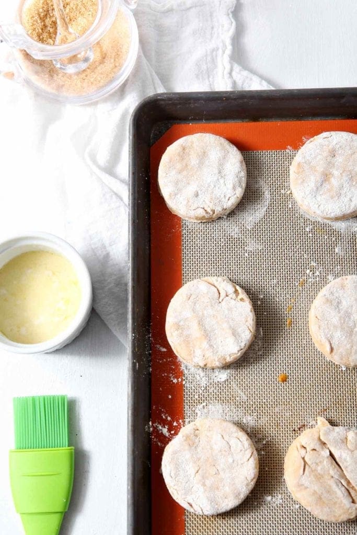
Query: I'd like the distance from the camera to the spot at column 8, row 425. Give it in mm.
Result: 628
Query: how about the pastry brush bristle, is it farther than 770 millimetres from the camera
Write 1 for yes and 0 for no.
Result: 0
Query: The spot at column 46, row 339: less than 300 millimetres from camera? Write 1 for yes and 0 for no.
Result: 0
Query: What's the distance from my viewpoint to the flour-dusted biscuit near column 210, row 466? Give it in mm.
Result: 550
